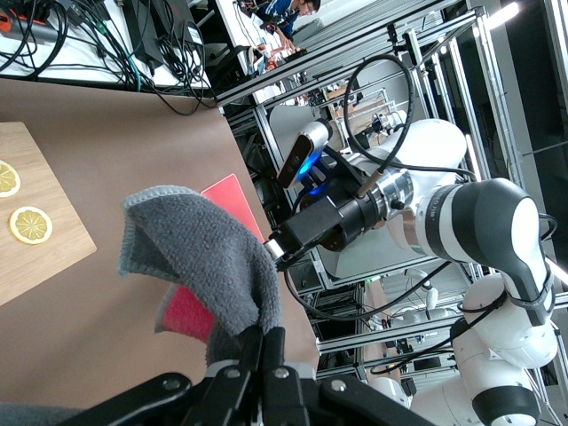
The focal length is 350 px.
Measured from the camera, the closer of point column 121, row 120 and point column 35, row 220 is point column 35, row 220.
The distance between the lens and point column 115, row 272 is 26.2 inches.
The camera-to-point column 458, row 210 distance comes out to 15.1 inches.
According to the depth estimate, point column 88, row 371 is 21.6 inches from the camera.
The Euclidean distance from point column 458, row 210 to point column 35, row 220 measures 24.1 inches.
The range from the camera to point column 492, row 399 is 18.9 inches.
